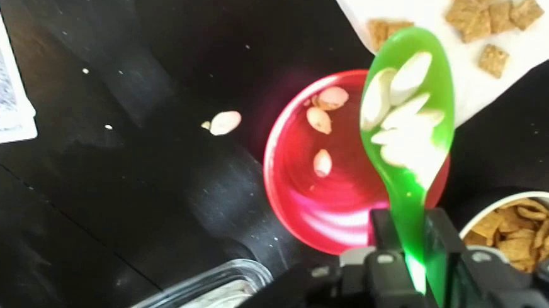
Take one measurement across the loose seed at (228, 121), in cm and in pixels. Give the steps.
Physical size ≈ 2.1 cm
Endpoints: (209, 125), (241, 120)
Apparent size = √((241 - 209)² + (125 - 120)²) = 32 px
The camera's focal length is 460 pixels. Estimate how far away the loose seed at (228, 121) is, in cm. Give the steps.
Depth = focal length × physical size / apparent size = 460 × 2.1 / 32 = 30.2 cm
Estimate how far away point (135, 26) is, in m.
0.28
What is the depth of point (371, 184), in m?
0.34
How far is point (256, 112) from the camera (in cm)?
31.1
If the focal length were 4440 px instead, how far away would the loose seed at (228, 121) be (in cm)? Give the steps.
Depth = focal length × physical size / apparent size = 4440 × 2.1 / 32 = 291.4 cm
